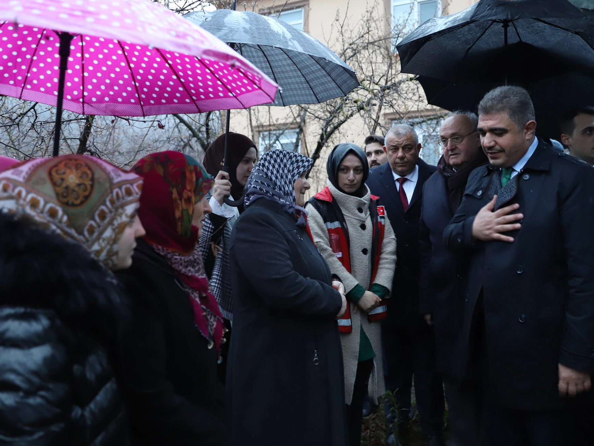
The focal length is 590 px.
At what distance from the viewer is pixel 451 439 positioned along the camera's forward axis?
4.36m

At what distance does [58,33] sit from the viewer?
2.47 m

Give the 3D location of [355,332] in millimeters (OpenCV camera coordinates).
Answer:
(396, 744, 4033)

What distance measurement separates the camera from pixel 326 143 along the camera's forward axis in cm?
951

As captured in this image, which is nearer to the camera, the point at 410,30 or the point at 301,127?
the point at 301,127

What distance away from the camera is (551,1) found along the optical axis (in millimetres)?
3582

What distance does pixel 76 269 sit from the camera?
1439 mm

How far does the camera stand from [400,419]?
15.4 feet

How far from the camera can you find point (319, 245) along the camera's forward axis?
4.26m

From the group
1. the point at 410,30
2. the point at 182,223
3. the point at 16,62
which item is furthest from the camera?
the point at 410,30

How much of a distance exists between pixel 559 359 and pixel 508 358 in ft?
0.77

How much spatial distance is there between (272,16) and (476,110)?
17.7 feet

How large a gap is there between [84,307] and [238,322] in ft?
6.14

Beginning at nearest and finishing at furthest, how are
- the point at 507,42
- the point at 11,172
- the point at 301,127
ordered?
the point at 11,172, the point at 507,42, the point at 301,127

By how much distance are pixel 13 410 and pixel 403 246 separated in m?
3.78

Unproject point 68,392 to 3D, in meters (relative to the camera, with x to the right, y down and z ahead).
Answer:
(-0.54, 0.40, 1.38)

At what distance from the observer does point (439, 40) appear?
14.2 ft

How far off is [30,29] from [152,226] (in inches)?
52.6

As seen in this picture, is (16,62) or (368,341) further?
(368,341)

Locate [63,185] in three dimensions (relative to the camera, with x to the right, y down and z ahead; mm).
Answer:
(-605, -97, 1530)

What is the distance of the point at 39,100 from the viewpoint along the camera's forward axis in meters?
3.01

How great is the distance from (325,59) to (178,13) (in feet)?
6.92
